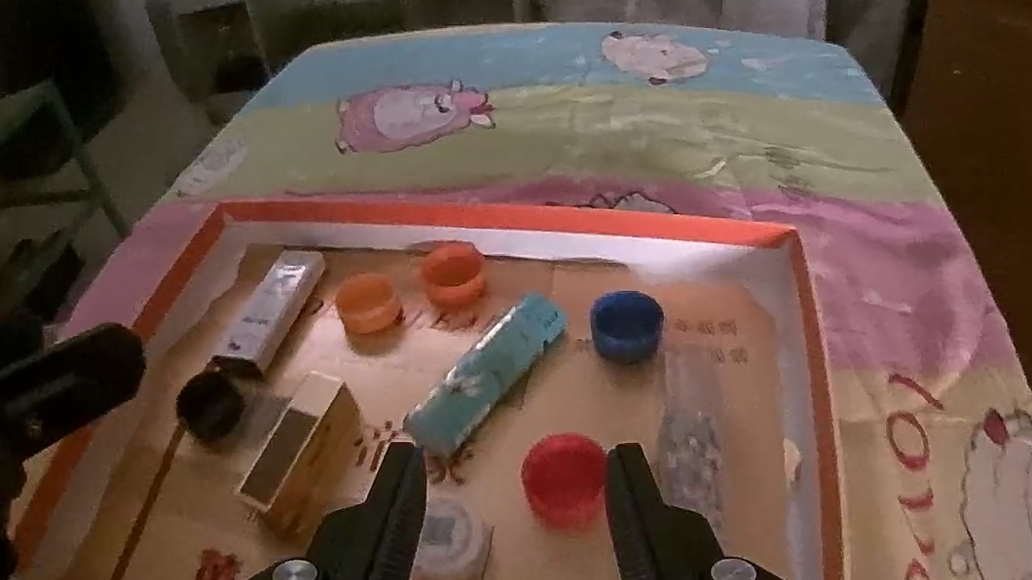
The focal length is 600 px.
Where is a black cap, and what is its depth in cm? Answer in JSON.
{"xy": [210, 404], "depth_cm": 22.8}
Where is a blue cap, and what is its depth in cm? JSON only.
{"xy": [626, 326], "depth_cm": 24.1}
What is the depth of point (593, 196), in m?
0.325
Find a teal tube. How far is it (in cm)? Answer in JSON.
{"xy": [488, 382], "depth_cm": 22.7}
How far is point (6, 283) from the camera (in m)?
1.203
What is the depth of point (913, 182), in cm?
32.1
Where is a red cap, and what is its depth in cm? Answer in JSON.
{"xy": [563, 480], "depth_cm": 19.5}
